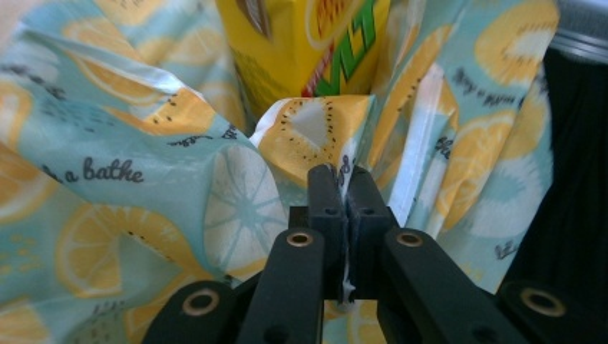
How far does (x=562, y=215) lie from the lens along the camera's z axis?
0.221 meters

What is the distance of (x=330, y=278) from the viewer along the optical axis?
8.2 cm

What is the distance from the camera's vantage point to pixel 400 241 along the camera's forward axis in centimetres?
7.2

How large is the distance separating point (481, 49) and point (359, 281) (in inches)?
4.55

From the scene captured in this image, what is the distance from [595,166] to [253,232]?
0.876 ft

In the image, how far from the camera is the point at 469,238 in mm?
132

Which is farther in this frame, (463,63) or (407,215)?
(463,63)

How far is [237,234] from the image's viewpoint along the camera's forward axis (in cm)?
11.7

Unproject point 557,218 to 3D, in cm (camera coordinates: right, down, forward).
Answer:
(18.2, 3.4, 22.0)

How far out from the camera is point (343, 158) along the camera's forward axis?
10.6cm

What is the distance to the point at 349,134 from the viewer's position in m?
0.109

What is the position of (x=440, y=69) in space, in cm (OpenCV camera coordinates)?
(5.9, -4.3, 13.2)

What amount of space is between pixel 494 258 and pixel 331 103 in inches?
3.74

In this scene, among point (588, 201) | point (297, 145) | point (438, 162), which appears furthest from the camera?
point (588, 201)

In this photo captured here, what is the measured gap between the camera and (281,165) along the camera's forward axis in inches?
5.02

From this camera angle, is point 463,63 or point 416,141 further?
point 463,63

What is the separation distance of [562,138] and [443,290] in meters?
0.266

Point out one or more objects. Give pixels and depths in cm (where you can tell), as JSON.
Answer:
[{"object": "bag", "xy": [128, 178], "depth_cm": 12.4}, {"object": "yellow carton", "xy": [309, 43]}]
